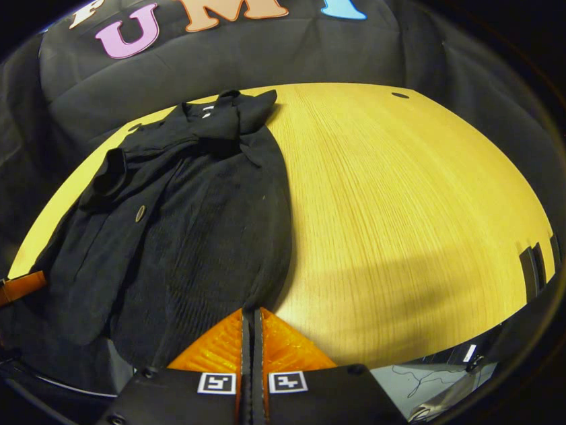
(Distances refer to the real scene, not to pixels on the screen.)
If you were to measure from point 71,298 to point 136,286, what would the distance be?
0.111 meters

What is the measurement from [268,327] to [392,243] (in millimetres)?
137

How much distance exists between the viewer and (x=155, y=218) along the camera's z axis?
9.08 inches

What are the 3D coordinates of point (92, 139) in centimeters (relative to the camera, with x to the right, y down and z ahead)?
(-92.5, -48.5, 76.3)

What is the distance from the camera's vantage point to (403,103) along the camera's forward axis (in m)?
0.505

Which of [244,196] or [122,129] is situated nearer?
[244,196]

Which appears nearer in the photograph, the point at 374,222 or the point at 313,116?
the point at 374,222

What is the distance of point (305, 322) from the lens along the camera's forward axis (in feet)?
0.462

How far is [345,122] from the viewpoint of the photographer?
1.276ft

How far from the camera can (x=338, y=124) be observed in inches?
15.15

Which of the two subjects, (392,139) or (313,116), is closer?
(392,139)

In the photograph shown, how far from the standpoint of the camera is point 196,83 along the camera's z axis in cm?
67.4

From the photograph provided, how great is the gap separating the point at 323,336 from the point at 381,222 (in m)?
0.131

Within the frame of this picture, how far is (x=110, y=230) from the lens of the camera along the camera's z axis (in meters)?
0.225

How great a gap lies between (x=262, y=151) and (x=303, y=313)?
24.4 centimetres

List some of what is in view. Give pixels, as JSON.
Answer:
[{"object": "garment", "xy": [197, 214]}]

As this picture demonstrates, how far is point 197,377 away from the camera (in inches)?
2.20

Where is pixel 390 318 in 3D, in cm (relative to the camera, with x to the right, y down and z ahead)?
(8.5, 8.4, 13.5)
